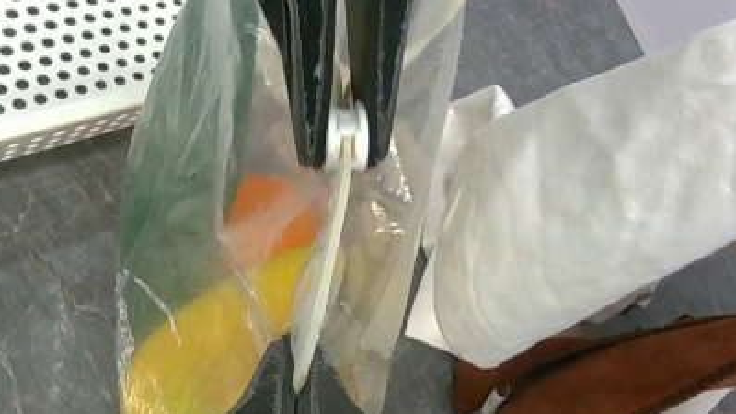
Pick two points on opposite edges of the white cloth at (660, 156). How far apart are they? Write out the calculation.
True size ~ 5.8 cm
Edges: (616, 68), (708, 252)
Apparent size = sqrt((708 - 616)**2 + (252 - 68)**2) = 206 px
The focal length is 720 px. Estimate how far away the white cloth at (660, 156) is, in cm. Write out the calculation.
Distance = focal length * true size / apparent size = 720 * 5.8 / 206 = 20.3 cm
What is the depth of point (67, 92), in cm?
40.2
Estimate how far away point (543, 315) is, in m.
0.24
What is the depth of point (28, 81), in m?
0.39
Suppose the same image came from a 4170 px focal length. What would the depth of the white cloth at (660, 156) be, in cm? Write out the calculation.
Distance = focal length * true size / apparent size = 4170 * 5.8 / 206 = 117.4 cm
